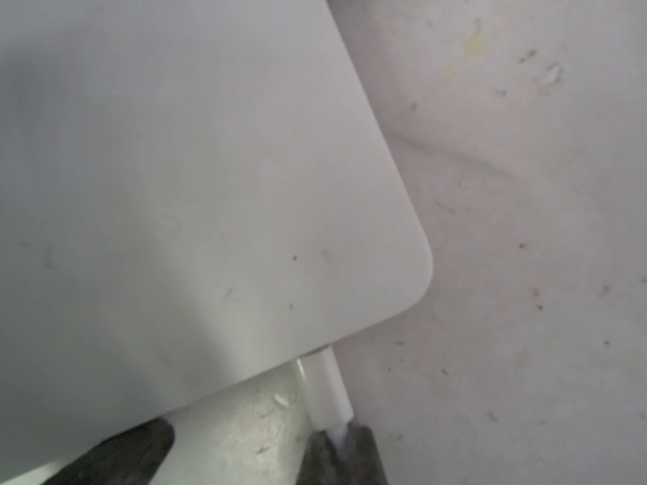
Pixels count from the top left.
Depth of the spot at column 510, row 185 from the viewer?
8.5 cm
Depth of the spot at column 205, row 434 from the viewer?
10.4 cm
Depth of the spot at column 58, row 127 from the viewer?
8.8 cm
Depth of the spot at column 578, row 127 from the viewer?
8.1 cm
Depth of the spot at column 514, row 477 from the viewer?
9.1 cm
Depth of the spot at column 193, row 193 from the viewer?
8.6 cm
